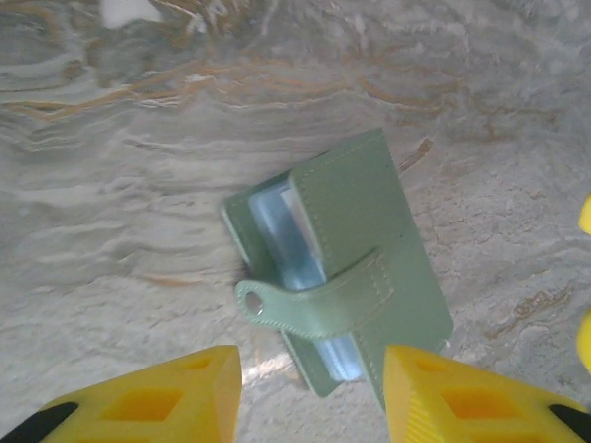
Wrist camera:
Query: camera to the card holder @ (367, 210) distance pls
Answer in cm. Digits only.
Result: 15.2
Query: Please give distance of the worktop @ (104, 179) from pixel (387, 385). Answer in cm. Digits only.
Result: 13.0
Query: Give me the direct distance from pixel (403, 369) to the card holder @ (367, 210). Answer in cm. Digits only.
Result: 8.4
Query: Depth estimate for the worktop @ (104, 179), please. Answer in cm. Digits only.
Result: 15.7
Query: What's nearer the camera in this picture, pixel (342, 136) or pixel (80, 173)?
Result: pixel (80, 173)
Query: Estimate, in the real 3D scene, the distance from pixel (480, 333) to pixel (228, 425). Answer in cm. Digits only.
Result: 18.6
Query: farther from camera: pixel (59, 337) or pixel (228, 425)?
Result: pixel (59, 337)
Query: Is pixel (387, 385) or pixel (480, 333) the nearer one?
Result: pixel (387, 385)
